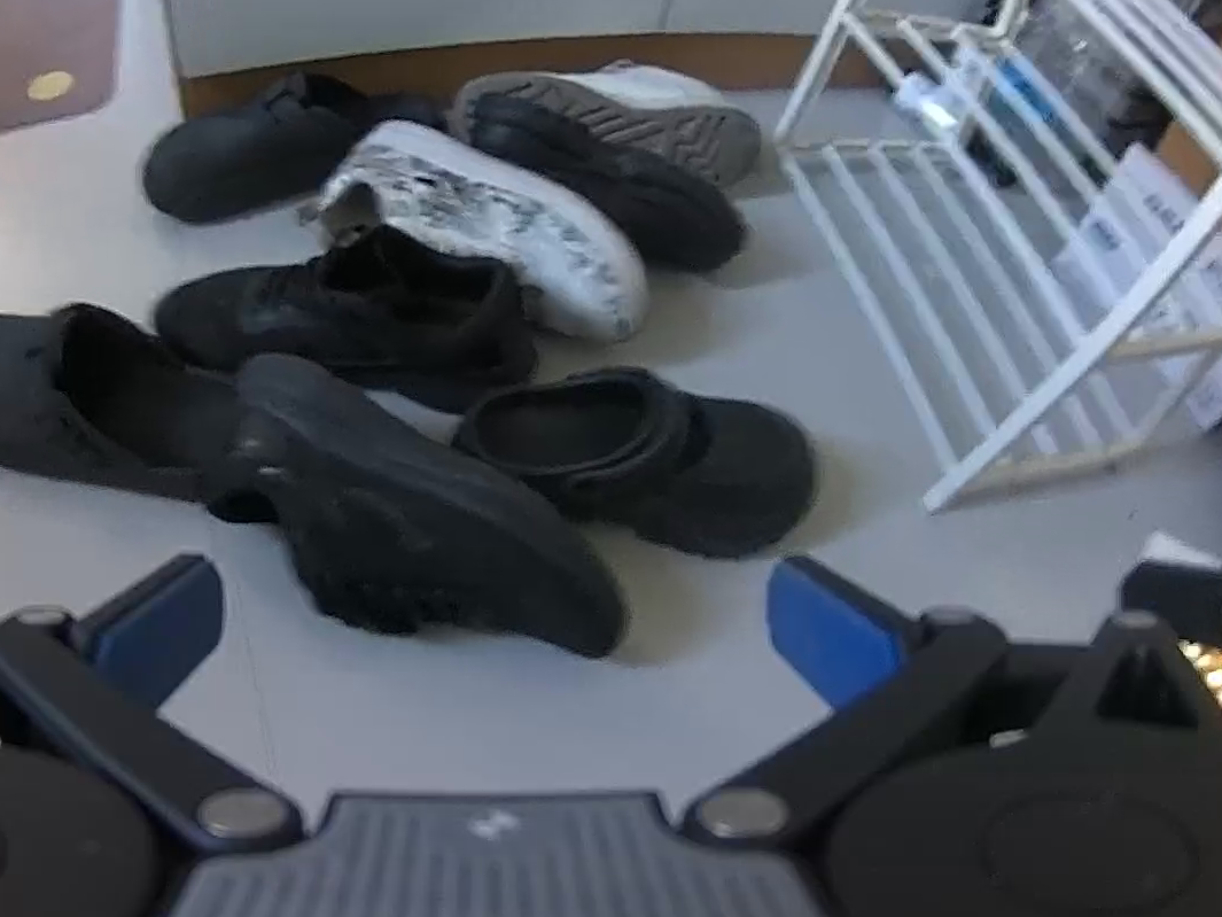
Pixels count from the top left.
If this photo were printed on thin paper and viewed through the back against a light, would the dark chunky shoe at pixel (707,476) appear to the right or left of the large black sneaker at pixel (395,316)?
Options: right | left
Answer:
left
If the dark chunky shoe at pixel (707,476) slides left in the image, does the sideways gap between it and the large black sneaker at pixel (395,316) get smaller?
Options: yes | no
Answer:
yes
Suppose the robot wants the white rack at pixel (1013,357) to leave its view as fast as possible. Should it rotate the camera right or left?
Options: left | right
Answer:
left
